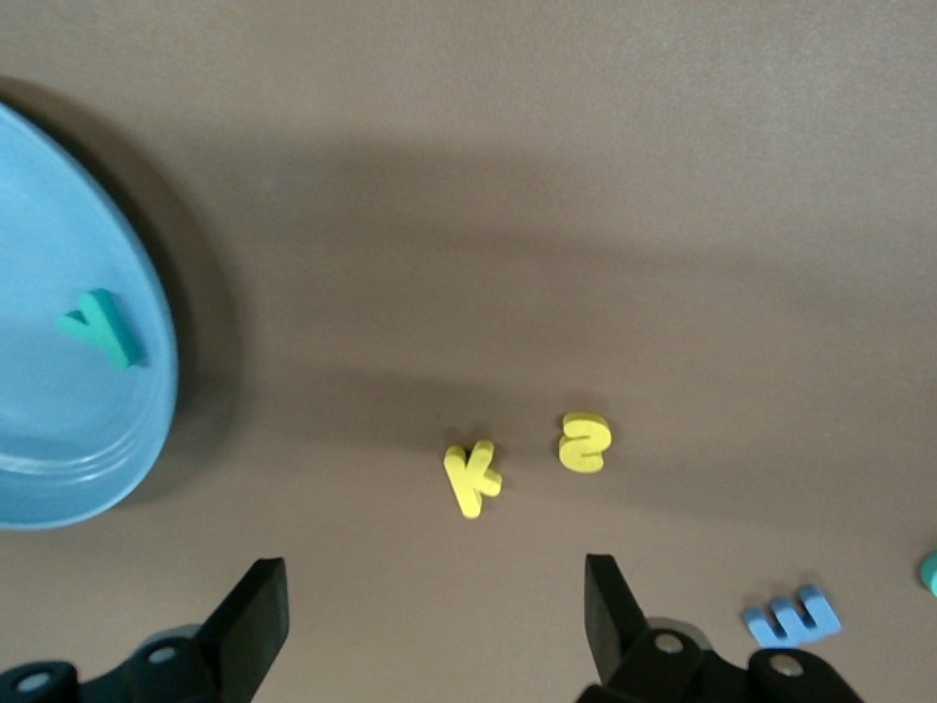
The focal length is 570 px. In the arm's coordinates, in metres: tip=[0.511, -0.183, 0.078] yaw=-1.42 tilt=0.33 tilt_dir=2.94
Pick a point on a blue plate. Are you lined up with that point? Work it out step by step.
Blue plate: at (85, 421)
Spot straight below the gripper: (471, 424)
Offset right in the image ≈ -0.177 m
Offset up in the image ≈ -0.002 m
Image right, in the arm's axes = (cos(yaw), sin(yaw)) = (cos(-1.42), sin(-1.42)) = (0.150, -0.989)
Image up, in the arm's axes = (-sin(yaw), cos(yaw)) = (0.989, 0.150)
Move = offset right × image right + offset up × image up = -0.177 × (0.150, -0.989) + (-0.002) × (0.989, 0.150) = (-0.029, 0.175) m
Target = tip + move = (0.511, -0.183) + (-0.029, 0.175) = (0.482, -0.008) m
Distance to move = √((-0.029)² + 0.175²) = 0.177 m
Lined up (within 0.02 m)? 0.177 ≥ 0.02, so no
